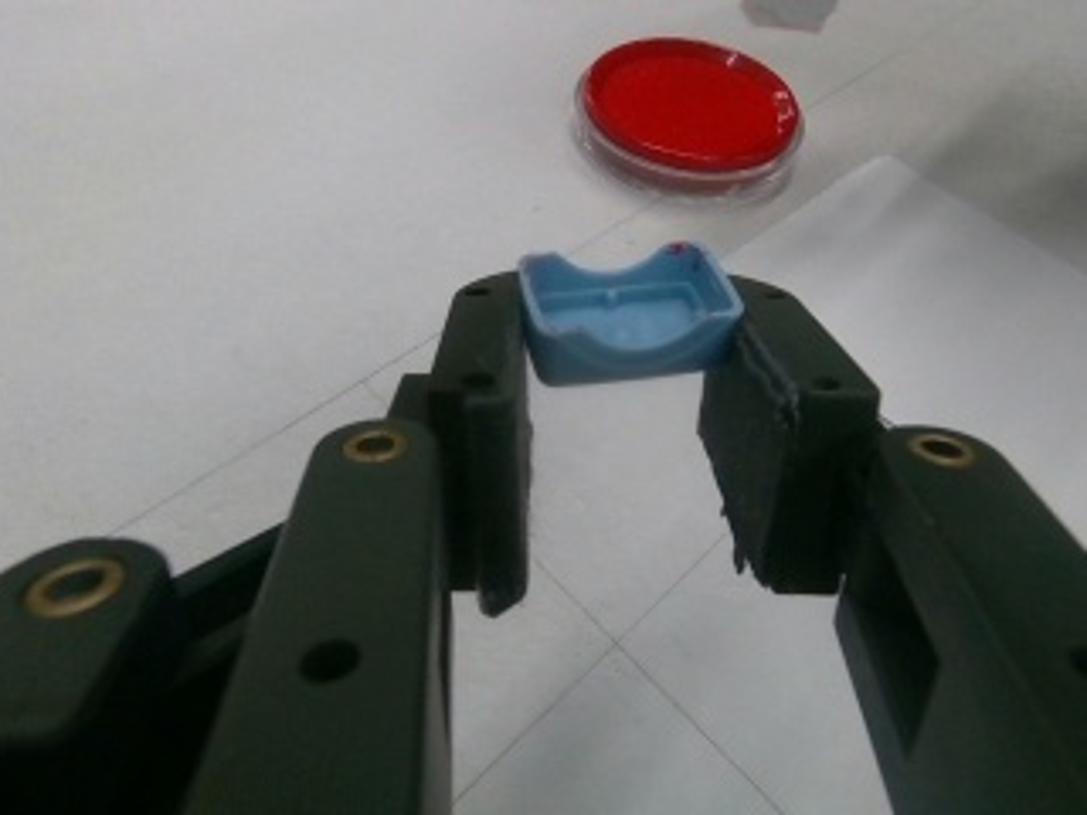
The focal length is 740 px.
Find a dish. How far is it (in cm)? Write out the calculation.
Location: (687, 103)
Edge pixels: (580, 96), (801, 132)
Size in pixels = sqrt((801 - 580)^2 + (132 - 96)^2) = 224 px
Real size: about 7.6 cm
Distance from the camera = focal length * real size / size in pixels = 740 * 7.6 / 224 = 25.1 cm
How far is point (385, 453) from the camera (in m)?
0.08
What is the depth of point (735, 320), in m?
0.10
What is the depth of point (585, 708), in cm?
15.0
